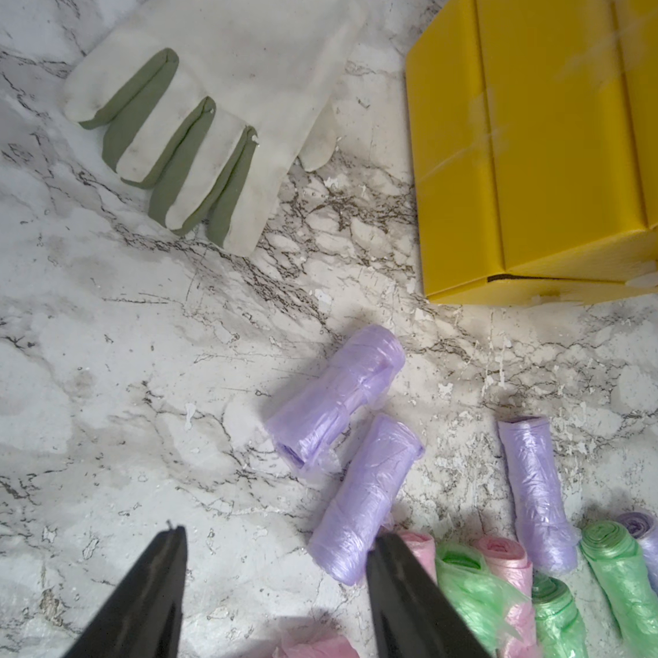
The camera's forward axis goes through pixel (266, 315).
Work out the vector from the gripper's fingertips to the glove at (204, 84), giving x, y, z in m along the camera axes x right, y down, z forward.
-0.047, -0.205, 0.170

